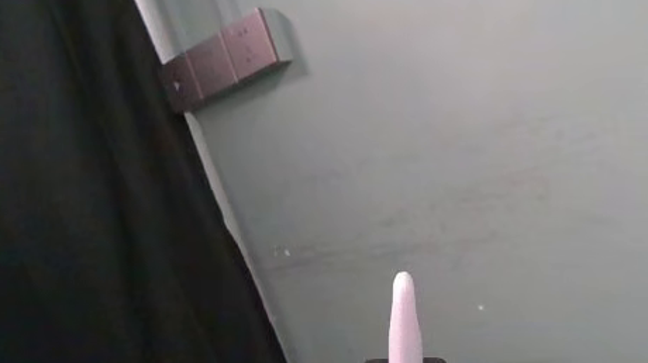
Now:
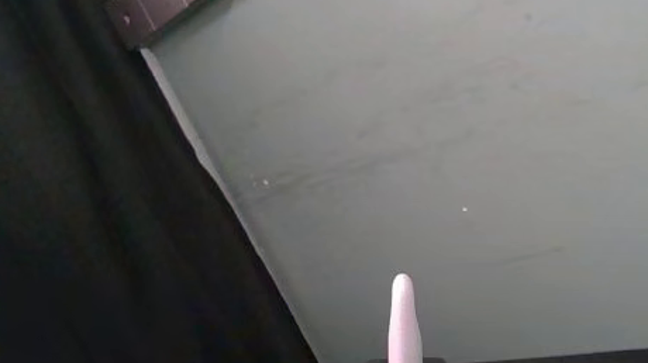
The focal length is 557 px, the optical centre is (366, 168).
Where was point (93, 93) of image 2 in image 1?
[135, 150]
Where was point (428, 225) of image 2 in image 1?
[442, 318]
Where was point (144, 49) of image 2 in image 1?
[188, 114]
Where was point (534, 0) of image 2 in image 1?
[566, 121]
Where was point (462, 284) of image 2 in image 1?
out of view
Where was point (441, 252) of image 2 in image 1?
[452, 346]
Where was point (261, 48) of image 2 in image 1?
[300, 128]
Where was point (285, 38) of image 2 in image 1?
[324, 122]
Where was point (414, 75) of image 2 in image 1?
[444, 173]
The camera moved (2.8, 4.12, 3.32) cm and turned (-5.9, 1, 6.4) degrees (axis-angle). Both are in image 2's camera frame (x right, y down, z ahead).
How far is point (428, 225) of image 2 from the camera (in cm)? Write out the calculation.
Match in image 1: (442, 318)
Lens distortion: small
Corrected for the turn = (442, 318) rotated by (5.9, -1, -6.4) degrees = (443, 249)
Disparity in y = 249 - 225 = 24 px
Pixels from centre = 249 - 168 = 81 px
Depth = (focal length * move down - pixels from centre * move ahead) / disparity = (557 * 4.12 - 81 * 3.32) / 24 = (2294.84 - 268.92) / 24 = 2025.92 / 24 = 84.4 cm
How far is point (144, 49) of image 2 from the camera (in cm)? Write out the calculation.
Match in image 1: (188, 114)
Lens distortion: small
Corrected for the turn = (188, 114) rotated by (5.9, -1, -6.4) degrees = (166, 76)
Disparity in y = 76 - 49 = 27 px
Pixels from centre = 76 - 168 = -92 px
Depth = (focal length * move down - pixels from centre * move ahead) / disparity = (557 * 4.12 - (-92) * 3.32) / 27 = (2294.84 - (-305.44)) / 27 = 2600.28 / 27 = 96.3 cm
